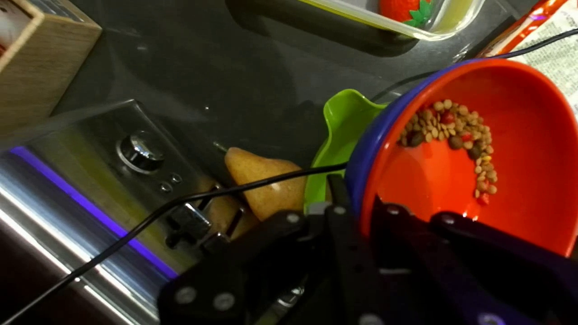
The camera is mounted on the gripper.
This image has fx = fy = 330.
1. What's the camera's distance to pixel x=473, y=98?
Around 7.4 inches.
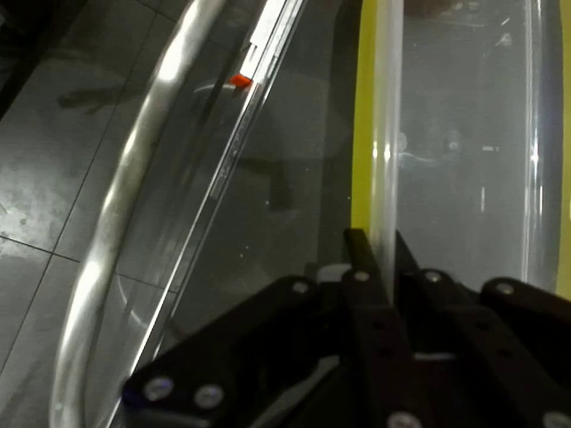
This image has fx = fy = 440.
2. What's the camera's distance to pixel x=539, y=20?
Around 8.3 inches.
